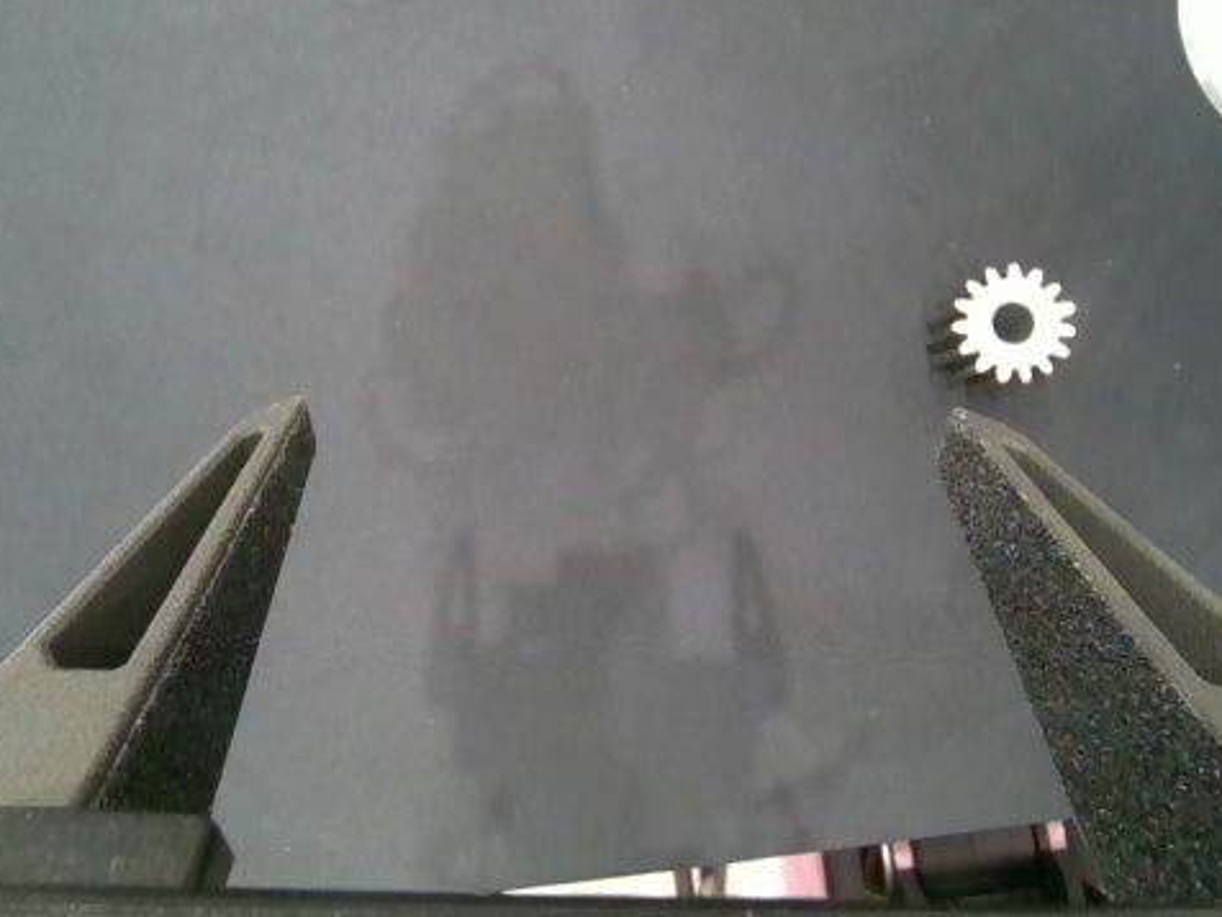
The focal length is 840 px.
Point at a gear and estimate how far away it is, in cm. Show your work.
Location: (1010, 355)
Edges: (953, 323), (1066, 323)
Apparent size = 1066 - 953 = 113 px
Actual size: about 4.0 cm
Distance = focal length * actual size / apparent size = 840 * 4.0 / 113 = 29.7 cm
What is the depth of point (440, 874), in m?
0.31
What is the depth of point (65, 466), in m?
0.32
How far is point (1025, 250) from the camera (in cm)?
32.0
